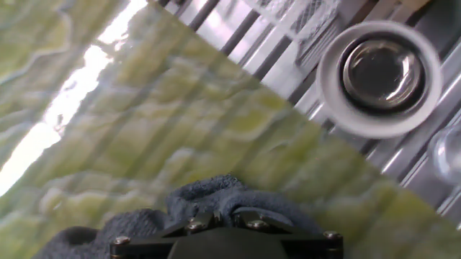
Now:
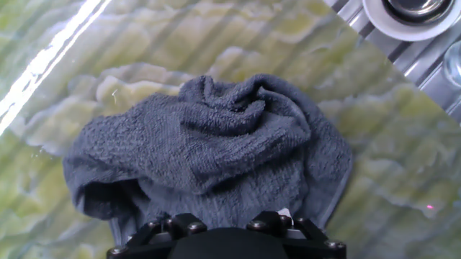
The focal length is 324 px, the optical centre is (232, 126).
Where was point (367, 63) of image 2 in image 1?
[336, 159]
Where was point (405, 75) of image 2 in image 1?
[384, 171]
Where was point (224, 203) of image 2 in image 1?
out of view
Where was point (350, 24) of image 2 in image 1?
[310, 117]
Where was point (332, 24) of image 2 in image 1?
[290, 118]
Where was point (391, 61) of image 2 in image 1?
[364, 156]
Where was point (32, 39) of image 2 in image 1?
out of view
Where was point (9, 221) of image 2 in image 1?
out of view
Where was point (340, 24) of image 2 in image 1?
[299, 117]
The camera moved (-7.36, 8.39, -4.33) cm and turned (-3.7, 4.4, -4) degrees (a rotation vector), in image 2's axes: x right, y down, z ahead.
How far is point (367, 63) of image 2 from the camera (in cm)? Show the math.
Same point in image 1: (336, 159)
Lens distortion: small
Without the rotation = (336, 159) rotated by (3.7, -4.4, 4) degrees = (307, 144)
Parallax in y = 144 - 63 = 81 px
Pixels from centre = 144 - 126 = 18 px
Depth = (focal length * move down - pixels from centre * move ahead) / parallax = (324 * 8.39 - 18 * (-4.33)) / 81 = (2718.36 - (-77.94)) / 81 = 2796.3 / 81 = 34.5 cm
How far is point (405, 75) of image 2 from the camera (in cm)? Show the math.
Same point in image 1: (384, 171)
Lens distortion: small
Without the rotation = (384, 171) rotated by (3.7, -4.4, 4) degrees = (351, 158)
Parallax in y = 158 - 75 = 83 px
Pixels from centre = 158 - 126 = 32 px
Depth = (focal length * move down - pixels from centre * move ahead) / parallax = (324 * 8.39 - 32 * (-4.33)) / 83 = (2718.36 - (-138.56)) / 83 = 2856.92 / 83 = 34.4 cm
